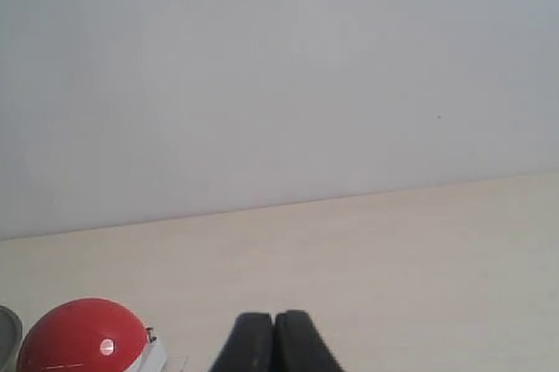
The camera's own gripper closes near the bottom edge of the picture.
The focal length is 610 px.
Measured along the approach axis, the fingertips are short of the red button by ten inches.
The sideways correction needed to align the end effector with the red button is five inches left.
